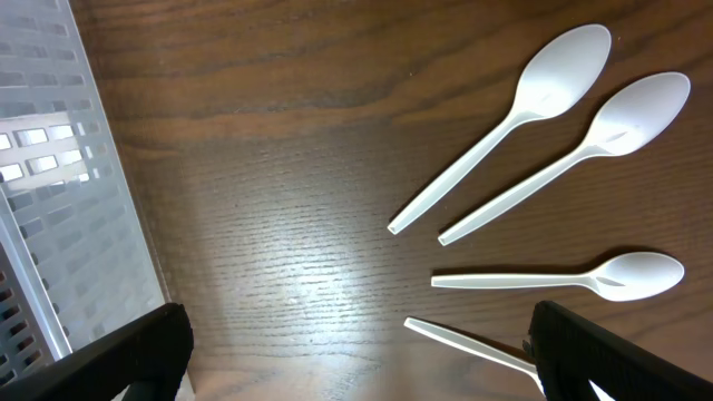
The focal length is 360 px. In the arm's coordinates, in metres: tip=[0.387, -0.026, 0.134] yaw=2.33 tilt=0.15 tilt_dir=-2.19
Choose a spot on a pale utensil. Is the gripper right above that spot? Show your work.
Pale utensil: pixel (637, 274)
Where the gripper would land: (361, 191)
Offset right in the image: about 0.185 m
Offset up in the image: about -0.054 m
Image right, in the arm's axes = (cos(yaw), sin(yaw)) = (cos(2.33), sin(2.33)) = (-0.688, 0.725)
Image up, in the arm's axes = (-sin(yaw), cos(yaw)) = (-0.725, -0.688)
Move = offset right * image right + offset up * image up = 0.185 * (-0.688, 0.725) + (-0.054) * (-0.725, -0.688) = (-0.088, 0.171) m
Target = tip + move = (0.387, -0.026) + (-0.088, 0.171) = (0.299, 0.145) m
Length of the move = sqrt((-0.088)^2 + 0.171^2) = 0.192 m
Lined up (within 0.02 m)? 0.192 >= 0.02, so no
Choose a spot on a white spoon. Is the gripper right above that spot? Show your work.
White spoon: pixel (563, 70)
Where the gripper would land: (361, 191)
Offset right in the image: about 0.113 m
Offset up in the image: about 0.074 m
Image right, in the arm's axes = (cos(yaw), sin(yaw)) = (cos(2.33), sin(2.33)) = (-0.688, 0.725)
Image up, in the arm's axes = (-sin(yaw), cos(yaw)) = (-0.725, -0.688)
Move = offset right * image right + offset up * image up = 0.113 * (-0.688, 0.725) + 0.074 * (-0.725, -0.688) = (-0.131, 0.031) m
Target = tip + move = (0.387, -0.026) + (-0.131, 0.031) = (0.256, 0.005) m
Length of the move = sqrt((-0.131)^2 + 0.031^2) = 0.135 m
Lined up (within 0.02 m)? 0.135 >= 0.02, so no
